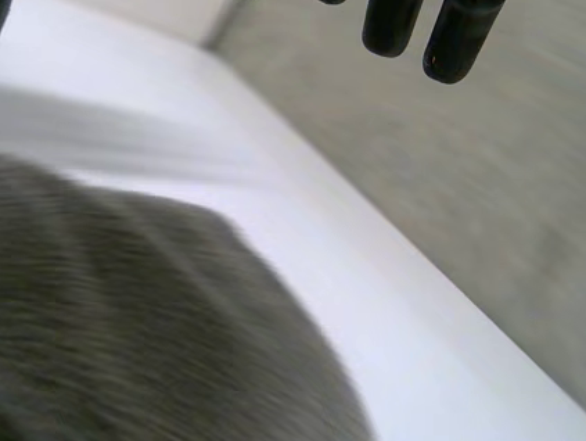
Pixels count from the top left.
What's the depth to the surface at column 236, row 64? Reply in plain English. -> Looking through the camera, the surface at column 236, row 64 is about 88.6 centimetres away.
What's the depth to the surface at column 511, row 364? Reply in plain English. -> Looking through the camera, the surface at column 511, row 364 is about 59.6 centimetres away.
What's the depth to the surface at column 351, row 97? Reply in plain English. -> Looking through the camera, the surface at column 351, row 97 is about 76.9 centimetres away.
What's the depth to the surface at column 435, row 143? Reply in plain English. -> Looking through the camera, the surface at column 435, row 143 is about 70.5 centimetres away.
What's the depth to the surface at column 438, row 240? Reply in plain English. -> Looking through the camera, the surface at column 438, row 240 is about 70.2 centimetres away.
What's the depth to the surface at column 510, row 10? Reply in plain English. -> Looking through the camera, the surface at column 510, row 10 is about 65.3 centimetres away.
